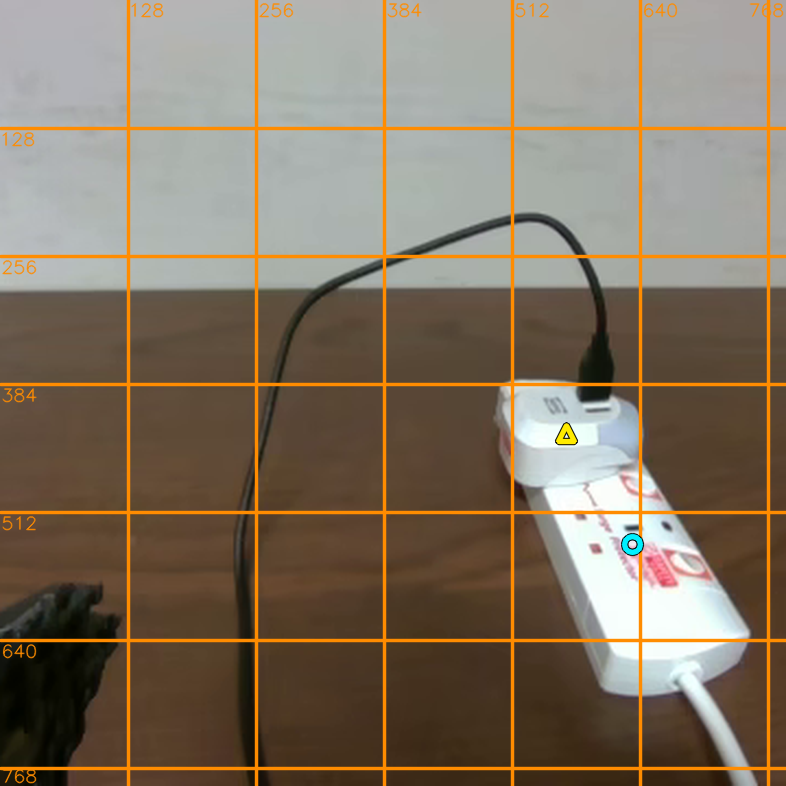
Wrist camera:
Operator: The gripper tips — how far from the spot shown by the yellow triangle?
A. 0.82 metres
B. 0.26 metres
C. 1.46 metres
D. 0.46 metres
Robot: B
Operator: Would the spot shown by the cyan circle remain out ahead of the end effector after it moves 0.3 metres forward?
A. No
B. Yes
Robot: A
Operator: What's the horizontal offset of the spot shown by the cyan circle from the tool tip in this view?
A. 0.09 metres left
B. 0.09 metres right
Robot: B
